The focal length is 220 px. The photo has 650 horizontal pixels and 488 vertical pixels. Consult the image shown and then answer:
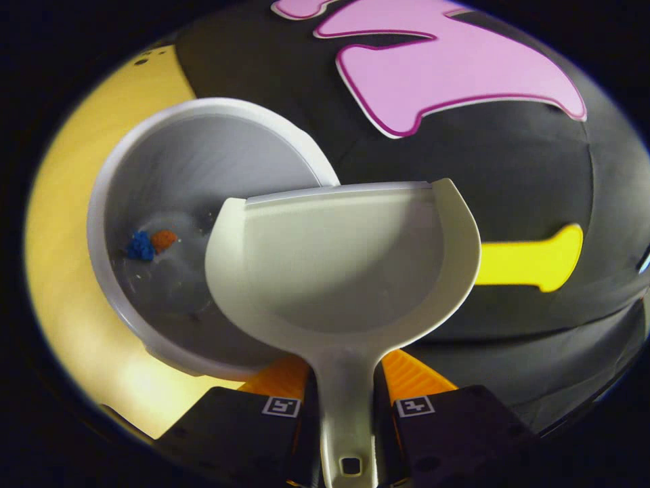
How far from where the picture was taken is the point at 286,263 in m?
0.168

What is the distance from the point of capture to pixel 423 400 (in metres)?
0.057

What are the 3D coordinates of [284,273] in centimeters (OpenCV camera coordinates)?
(-3.2, 2.6, 16.6)

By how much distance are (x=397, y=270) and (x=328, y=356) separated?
8.7cm

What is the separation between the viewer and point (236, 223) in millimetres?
179

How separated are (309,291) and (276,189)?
11.0cm

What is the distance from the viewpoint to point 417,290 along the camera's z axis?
0.473ft

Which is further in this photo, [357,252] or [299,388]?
[357,252]

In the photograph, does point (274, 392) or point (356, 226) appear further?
point (356, 226)

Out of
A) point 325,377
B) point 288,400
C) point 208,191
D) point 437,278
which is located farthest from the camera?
point 208,191

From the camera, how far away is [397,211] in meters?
0.165

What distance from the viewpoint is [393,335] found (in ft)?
0.385

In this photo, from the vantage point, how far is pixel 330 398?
0.259 ft

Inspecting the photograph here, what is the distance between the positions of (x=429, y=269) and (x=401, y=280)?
0.024 metres

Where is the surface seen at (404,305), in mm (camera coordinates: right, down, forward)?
(57, 50, 142)

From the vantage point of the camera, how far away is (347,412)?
0.237ft

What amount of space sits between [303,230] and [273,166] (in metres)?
0.071

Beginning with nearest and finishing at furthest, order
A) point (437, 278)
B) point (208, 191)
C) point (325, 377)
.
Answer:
point (325, 377) → point (437, 278) → point (208, 191)

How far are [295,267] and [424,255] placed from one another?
10.0 centimetres

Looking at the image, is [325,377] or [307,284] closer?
[325,377]

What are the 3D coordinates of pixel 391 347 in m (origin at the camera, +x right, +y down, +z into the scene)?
(0.035, 0.064, 0.102)

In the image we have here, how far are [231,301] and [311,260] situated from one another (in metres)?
0.069

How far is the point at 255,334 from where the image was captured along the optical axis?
115 mm
